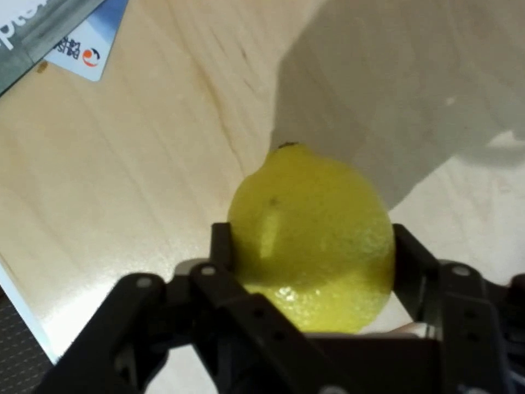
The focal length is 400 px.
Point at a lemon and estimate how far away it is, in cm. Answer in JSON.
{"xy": [313, 233], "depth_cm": 13.3}
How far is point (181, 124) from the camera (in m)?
0.202
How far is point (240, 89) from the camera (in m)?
0.198
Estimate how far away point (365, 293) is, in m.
0.134
